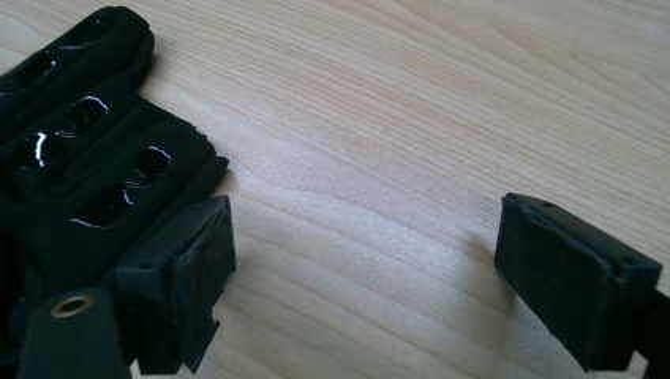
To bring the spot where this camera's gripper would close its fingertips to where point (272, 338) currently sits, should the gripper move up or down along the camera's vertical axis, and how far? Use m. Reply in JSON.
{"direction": "down", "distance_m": 0.034}

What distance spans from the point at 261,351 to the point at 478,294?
0.062m

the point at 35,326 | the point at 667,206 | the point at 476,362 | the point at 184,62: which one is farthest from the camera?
the point at 184,62

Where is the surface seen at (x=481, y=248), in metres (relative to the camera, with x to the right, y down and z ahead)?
(0.045, 0.018, 0.104)

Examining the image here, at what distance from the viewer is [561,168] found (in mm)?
118

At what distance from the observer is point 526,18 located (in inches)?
6.14

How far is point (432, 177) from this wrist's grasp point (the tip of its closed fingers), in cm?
2.7

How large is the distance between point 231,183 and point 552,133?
0.116 meters

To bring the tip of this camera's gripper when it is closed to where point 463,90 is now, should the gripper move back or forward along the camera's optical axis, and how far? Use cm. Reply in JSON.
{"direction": "forward", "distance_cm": 2.3}

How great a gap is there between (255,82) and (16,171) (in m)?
0.081

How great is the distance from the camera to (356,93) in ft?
0.440

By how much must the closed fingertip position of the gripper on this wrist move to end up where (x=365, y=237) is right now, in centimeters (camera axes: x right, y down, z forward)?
(0.1, 0.8, -0.6)

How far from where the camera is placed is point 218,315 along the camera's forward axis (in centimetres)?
9.6

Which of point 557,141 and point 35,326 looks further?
point 557,141

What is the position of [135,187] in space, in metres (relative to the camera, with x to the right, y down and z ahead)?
(-0.058, -0.001, 0.100)

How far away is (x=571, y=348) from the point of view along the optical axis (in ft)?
0.215

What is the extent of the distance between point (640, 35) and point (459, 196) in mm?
122

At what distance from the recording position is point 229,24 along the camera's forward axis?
0.154m

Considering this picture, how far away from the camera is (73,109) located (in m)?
0.111

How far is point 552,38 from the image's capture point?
0.149m

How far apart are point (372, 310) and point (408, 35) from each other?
0.384 feet

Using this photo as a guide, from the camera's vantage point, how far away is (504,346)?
0.300ft

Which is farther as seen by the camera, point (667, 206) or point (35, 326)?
point (667, 206)

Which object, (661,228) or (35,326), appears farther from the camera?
(661,228)

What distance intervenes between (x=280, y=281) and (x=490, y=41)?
0.133 m

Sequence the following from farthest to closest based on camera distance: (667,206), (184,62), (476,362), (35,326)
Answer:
(184,62) → (667,206) → (476,362) → (35,326)

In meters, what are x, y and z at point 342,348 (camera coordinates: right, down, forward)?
(0.002, 0.043, 0.092)
